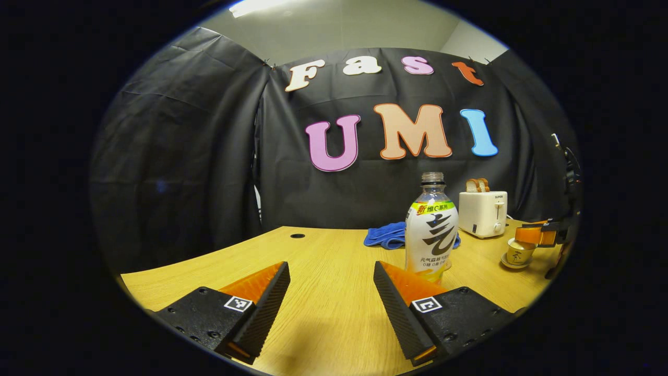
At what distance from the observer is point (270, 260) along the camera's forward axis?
1.285 ft

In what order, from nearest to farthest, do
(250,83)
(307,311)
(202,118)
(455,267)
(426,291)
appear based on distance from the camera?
(426,291) → (307,311) → (455,267) → (202,118) → (250,83)

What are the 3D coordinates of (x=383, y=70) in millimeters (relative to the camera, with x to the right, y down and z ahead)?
(334, -933, 818)

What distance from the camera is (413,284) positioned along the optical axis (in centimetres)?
9.4

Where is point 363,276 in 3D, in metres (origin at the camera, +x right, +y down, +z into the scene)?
(0.062, 0.205, 0.307)

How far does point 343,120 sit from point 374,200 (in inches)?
20.94

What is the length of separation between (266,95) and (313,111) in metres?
0.474

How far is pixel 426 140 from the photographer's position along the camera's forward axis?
744mm

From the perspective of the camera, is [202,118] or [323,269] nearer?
[323,269]

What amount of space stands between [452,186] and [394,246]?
21.42 inches

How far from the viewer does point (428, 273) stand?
161mm

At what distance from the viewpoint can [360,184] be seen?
2.756 ft

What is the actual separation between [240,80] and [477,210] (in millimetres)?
1606

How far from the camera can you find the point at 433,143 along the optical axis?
2.381 ft

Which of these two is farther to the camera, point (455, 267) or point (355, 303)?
point (455, 267)

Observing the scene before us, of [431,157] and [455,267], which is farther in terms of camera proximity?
[431,157]

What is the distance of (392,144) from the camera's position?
79.0 cm

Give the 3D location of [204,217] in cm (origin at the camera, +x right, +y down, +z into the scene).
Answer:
(-64.5, 14.9, 63.8)

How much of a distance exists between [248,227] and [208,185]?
36.0 cm

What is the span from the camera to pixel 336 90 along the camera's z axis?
908 millimetres

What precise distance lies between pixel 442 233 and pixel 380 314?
0.528ft

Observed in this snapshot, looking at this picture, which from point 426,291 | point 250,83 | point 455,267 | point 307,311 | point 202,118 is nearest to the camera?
point 426,291

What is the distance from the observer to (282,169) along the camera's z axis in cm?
94.5
